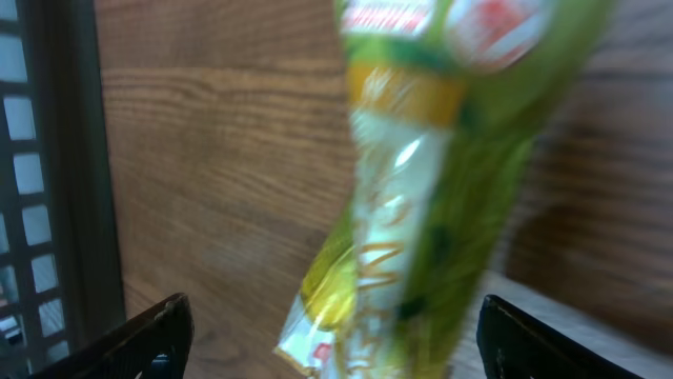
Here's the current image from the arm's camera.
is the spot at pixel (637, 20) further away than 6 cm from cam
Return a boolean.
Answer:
True
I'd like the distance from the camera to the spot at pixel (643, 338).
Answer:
9 cm
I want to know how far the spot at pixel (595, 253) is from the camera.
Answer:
9 cm
